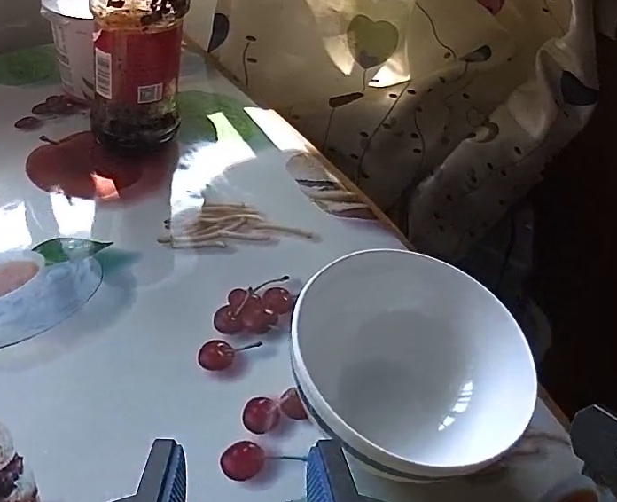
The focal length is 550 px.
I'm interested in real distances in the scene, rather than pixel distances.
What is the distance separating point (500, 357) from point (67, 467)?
0.20 meters

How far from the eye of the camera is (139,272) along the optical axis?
291mm

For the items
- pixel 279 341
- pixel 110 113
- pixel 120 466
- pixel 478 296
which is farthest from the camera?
pixel 110 113

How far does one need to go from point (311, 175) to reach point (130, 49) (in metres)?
0.15

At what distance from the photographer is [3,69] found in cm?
42.9

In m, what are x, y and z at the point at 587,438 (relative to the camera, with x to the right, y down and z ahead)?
(0.091, 0.056, 0.151)

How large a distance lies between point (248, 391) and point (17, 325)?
0.406ft

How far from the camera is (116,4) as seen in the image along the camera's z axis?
11.35 inches

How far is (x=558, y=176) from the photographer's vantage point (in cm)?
84.1

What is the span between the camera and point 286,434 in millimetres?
241

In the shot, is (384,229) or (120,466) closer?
(120,466)

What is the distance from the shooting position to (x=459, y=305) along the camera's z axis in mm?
255

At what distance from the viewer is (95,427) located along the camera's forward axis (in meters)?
0.22

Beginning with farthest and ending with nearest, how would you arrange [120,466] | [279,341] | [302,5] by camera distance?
[302,5] > [279,341] > [120,466]

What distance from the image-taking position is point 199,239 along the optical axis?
31.9cm

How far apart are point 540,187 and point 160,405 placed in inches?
31.30

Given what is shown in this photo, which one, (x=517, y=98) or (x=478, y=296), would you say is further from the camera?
(x=517, y=98)

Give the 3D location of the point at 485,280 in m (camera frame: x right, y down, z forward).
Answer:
(0.229, 0.034, 0.679)

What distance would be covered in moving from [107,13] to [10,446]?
248 mm

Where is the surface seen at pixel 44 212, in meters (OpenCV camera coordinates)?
(-0.161, -0.027, 0.308)

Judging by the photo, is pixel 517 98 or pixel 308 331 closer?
pixel 308 331

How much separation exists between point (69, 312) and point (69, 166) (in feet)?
0.43

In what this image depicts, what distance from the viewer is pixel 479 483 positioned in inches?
9.57
